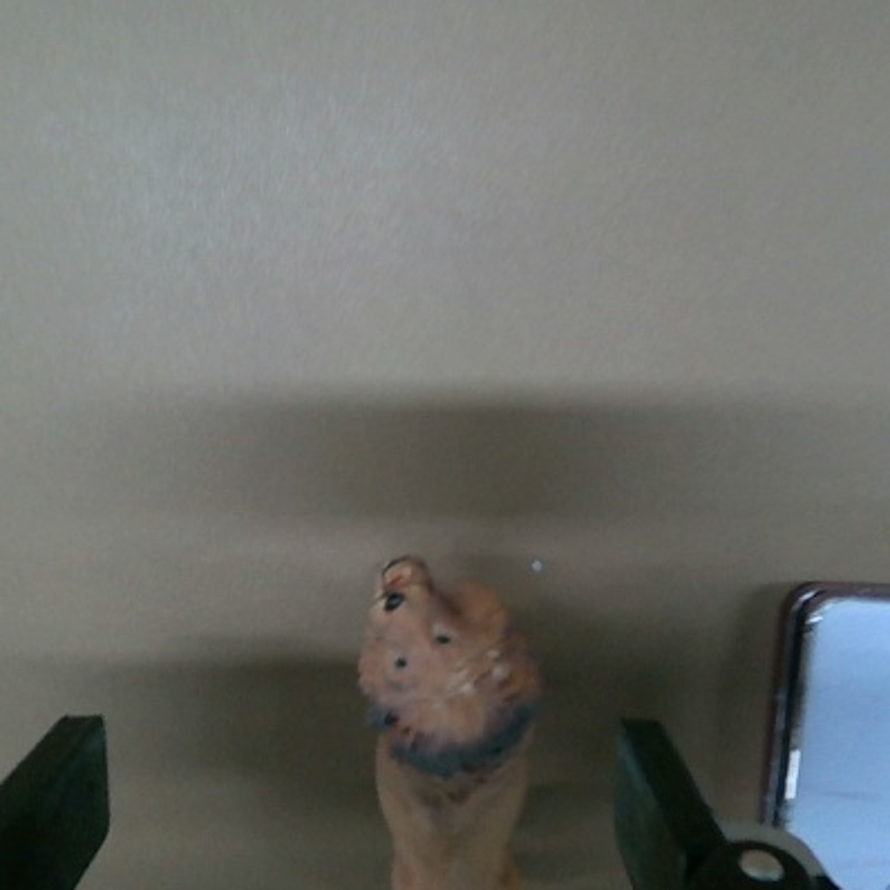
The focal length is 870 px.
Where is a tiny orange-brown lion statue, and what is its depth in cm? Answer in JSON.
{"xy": [448, 671], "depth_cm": 14.9}
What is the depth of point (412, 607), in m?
0.154
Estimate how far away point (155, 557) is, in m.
0.213
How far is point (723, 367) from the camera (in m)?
0.209
